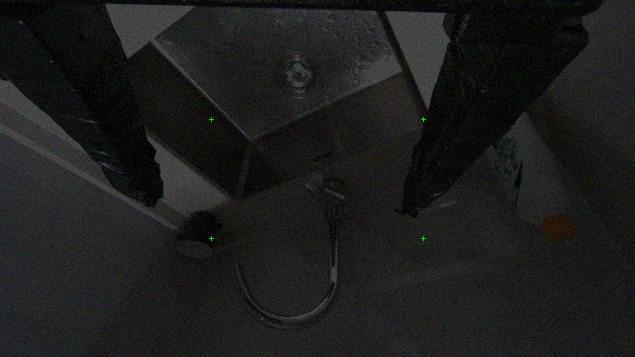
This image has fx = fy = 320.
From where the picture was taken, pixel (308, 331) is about 25 inches away.
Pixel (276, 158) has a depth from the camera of 32 inches.
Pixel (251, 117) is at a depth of 34 inches.
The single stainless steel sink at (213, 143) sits 31 inches from the camera.
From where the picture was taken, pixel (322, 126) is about 31 inches away.
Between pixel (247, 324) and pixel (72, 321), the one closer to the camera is pixel (72, 321).
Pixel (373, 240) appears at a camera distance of 26 inches.
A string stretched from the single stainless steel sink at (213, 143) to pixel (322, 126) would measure 11 inches.
